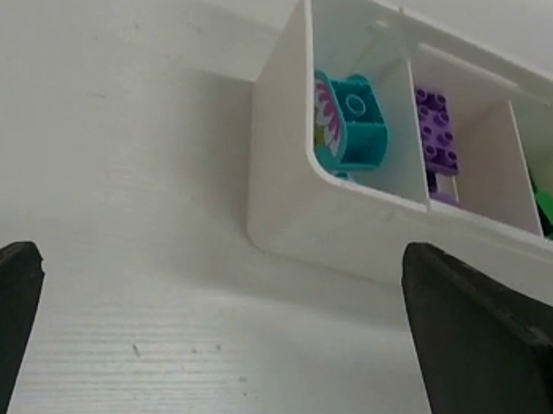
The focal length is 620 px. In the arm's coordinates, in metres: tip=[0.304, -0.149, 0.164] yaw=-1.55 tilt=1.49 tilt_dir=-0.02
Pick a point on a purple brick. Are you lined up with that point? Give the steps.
Purple brick: pixel (433, 116)
Spot straight below the gripper: (85, 411)
Offset right in the picture ~ 0.190 m
Offset up in the picture ~ 0.196 m
Picture right, in the arm's axes = (cos(yaw), sin(yaw)) = (cos(-1.55), sin(-1.55)) = (0.021, -1.000)
Picture up, in the arm's axes = (-sin(yaw), cos(yaw)) = (1.000, 0.021)
Move = offset right * picture right + offset up * picture up = 0.190 * (0.021, -1.000) + 0.196 * (1.000, 0.021) = (0.200, -0.186) m
New position = tip + move = (0.304, -0.149) + (0.200, -0.186) = (0.504, -0.335) m
Distance to move = sqrt(0.200**2 + (-0.186)**2) = 0.273 m
Lined up (within 0.02 m)? 0.273 >= 0.02, so no
